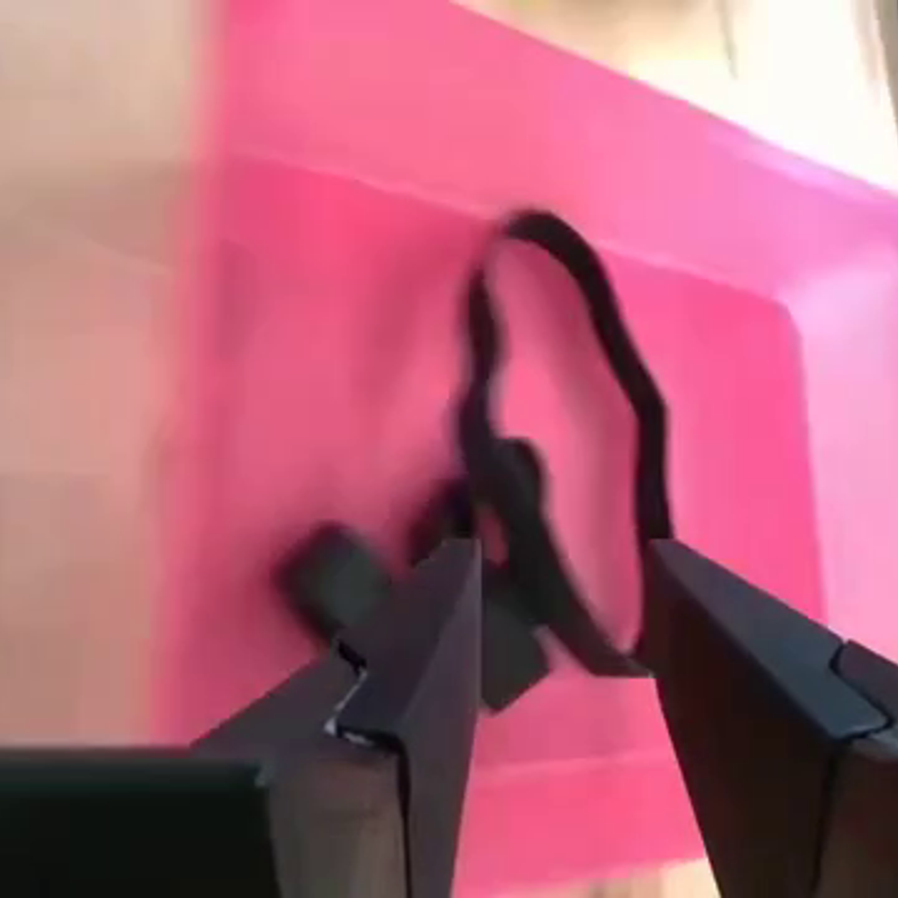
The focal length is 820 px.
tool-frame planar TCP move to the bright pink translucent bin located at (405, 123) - 1 inch left, then 2 inches up
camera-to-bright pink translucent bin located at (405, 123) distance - 8 inches
